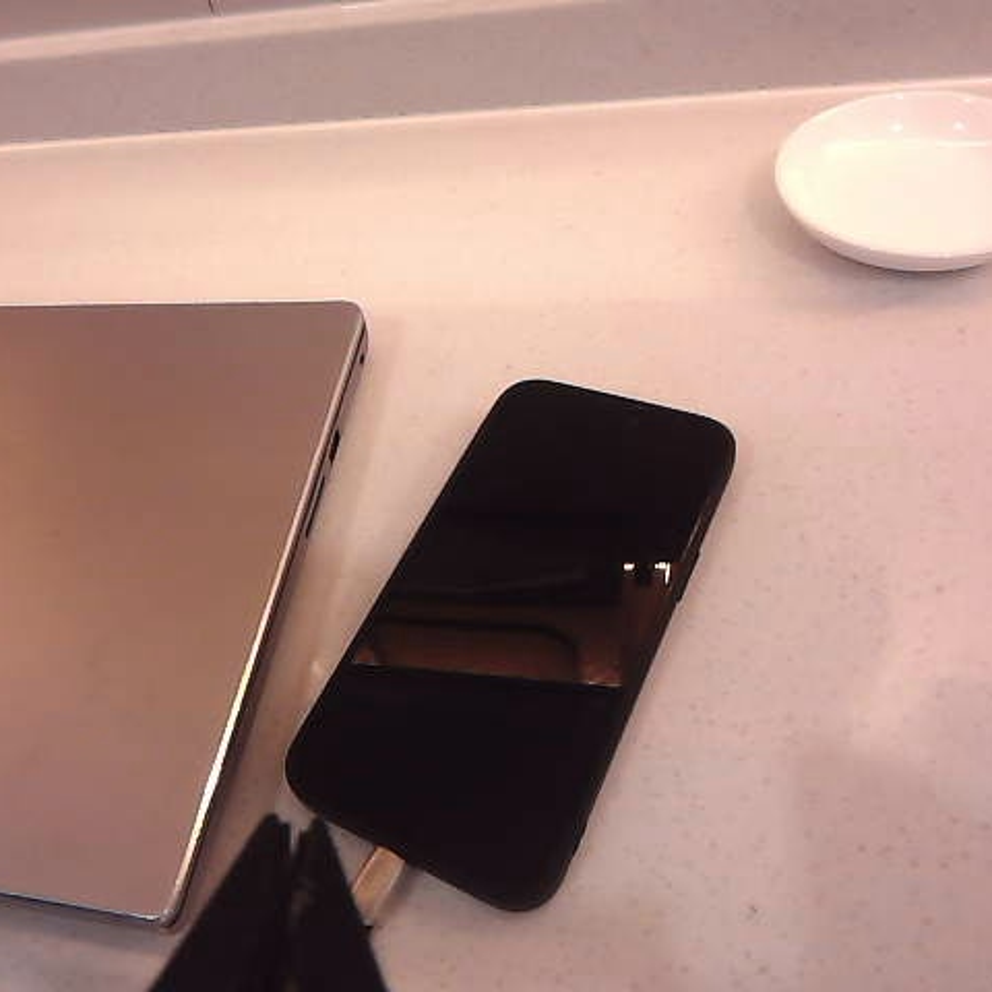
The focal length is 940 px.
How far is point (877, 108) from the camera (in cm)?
37.5
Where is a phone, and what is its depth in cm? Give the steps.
Pixel: (459, 734)
Opposite edges: (395, 571), (643, 679)
Size in pixels = sqrt((643 - 395)^2 + (679 - 571)^2) = 270 px
Real size ≈ 7.9 cm
Depth = focal length * real size / size in pixels = 940 * 7.9 / 270 = 27.5 cm
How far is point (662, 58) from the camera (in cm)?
42.9
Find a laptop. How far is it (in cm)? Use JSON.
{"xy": [13, 528], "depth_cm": 31.8}
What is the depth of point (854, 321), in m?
0.332
